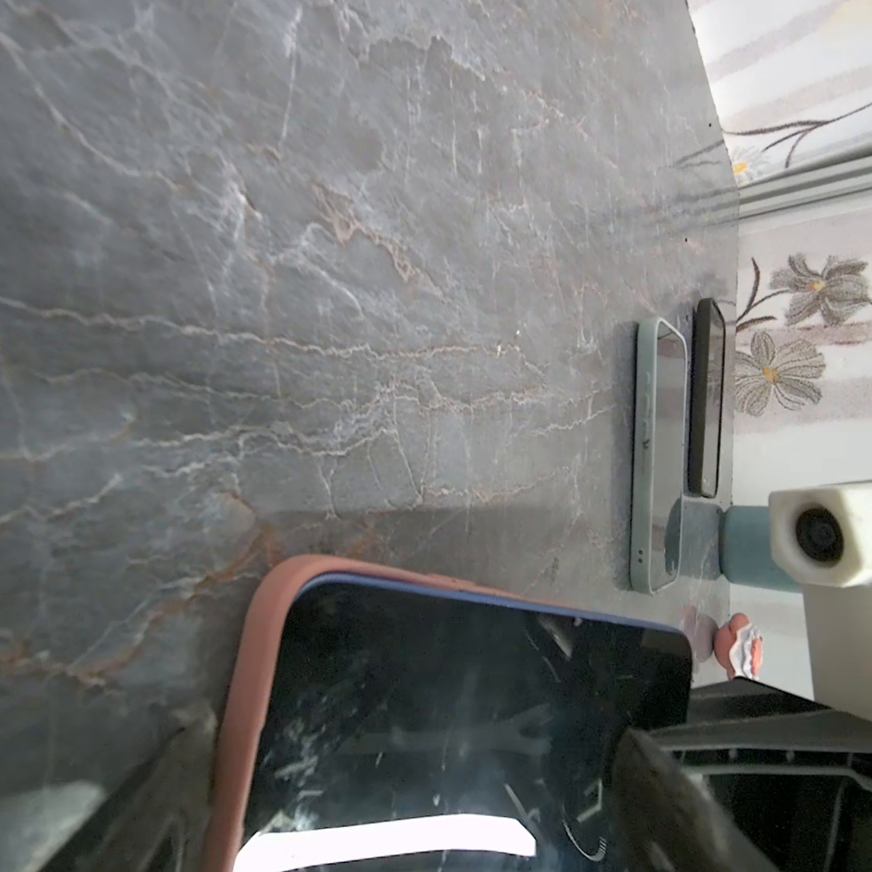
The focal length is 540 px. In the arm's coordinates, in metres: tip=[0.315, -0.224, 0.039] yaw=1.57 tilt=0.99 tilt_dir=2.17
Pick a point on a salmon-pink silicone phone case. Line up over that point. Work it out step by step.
Salmon-pink silicone phone case: at (234, 720)
Going straight down, the gripper lands at: (331, 725)
Error right in the image ≈ -0.016 m
Error up in the image ≈ 0.004 m
Image right, in the arm's axes = (cos(yaw), sin(yaw)) = (cos(1.57), sin(1.57)) = (0.001, 1.000)
Image up, in the arm's axes = (-sin(yaw), cos(yaw)) = (-1.000, 0.001)
Move = error right × image right + error up × image up = -0.016 × (0.001, 1.000) + 0.004 × (-1.000, 0.001) = (-0.004, -0.016) m
New position = tip + move = (0.315, -0.224) + (-0.004, -0.016) = (0.311, -0.240) m
Distance to move = √((-0.004)² + (-0.016)²) = 0.016 m
Already lined up (within 0.02 m)? 0.016 < 0.02, so yes
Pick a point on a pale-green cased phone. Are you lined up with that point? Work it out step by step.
Pale-green cased phone: at (658, 454)
Going straight down, the gripper lands at: (331, 725)
Error right in the image ≈ 0.254 m
Error up in the image ≈ 0.051 m
Image right, in the arm's axes = (cos(yaw), sin(yaw)) = (cos(1.57), sin(1.57)) = (0.001, 1.000)
Image up, in the arm's axes = (-sin(yaw), cos(yaw)) = (-1.000, 0.001)
Move = error right × image right + error up × image up = 0.254 × (0.001, 1.000) + 0.051 × (-1.000, 0.001) = (-0.051, 0.254) m
New position = tip + move = (0.315, -0.224) + (-0.051, 0.254) = (0.264, 0.030) m
Distance to move = √((-0.051)² + 0.254²) = 0.259 m
Lined up (within 0.02 m)? 0.259 ≥ 0.02, so no
